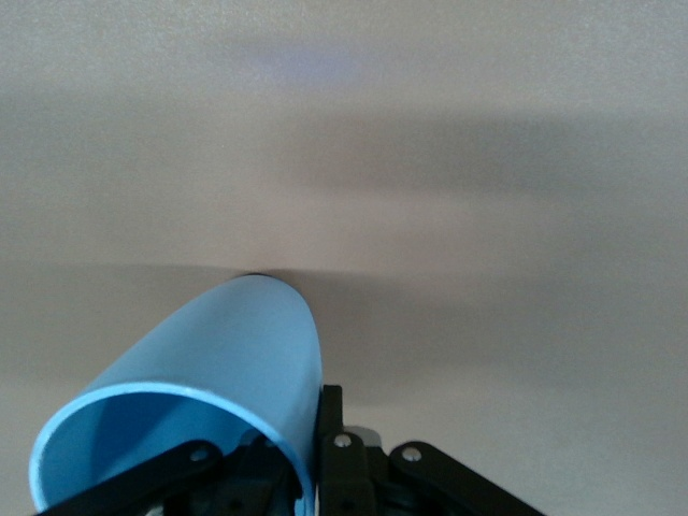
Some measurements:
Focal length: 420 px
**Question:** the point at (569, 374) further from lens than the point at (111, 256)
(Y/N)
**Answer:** Y

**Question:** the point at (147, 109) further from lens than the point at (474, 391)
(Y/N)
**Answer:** N

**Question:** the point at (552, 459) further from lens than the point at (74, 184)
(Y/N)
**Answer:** Y

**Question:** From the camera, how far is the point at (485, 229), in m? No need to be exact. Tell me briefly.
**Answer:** Looks like 0.19 metres.

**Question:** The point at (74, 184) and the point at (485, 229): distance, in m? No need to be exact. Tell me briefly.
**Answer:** They're about 0.19 metres apart.

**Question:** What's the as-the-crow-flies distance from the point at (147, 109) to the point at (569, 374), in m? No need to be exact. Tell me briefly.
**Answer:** About 0.25 metres apart.

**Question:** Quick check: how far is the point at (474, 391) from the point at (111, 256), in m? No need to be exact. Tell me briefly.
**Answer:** 0.20 metres or so.

